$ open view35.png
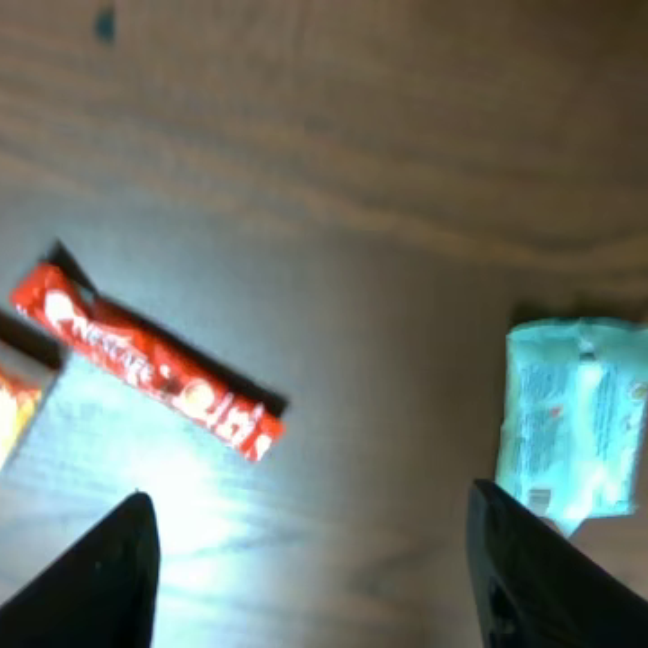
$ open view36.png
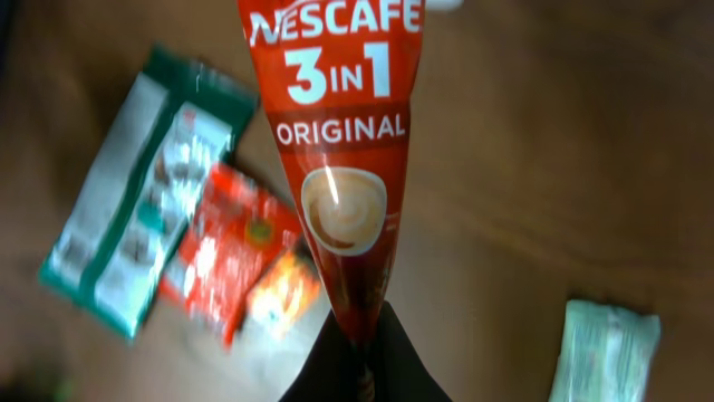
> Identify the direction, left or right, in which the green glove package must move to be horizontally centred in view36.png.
right
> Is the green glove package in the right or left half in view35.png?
right
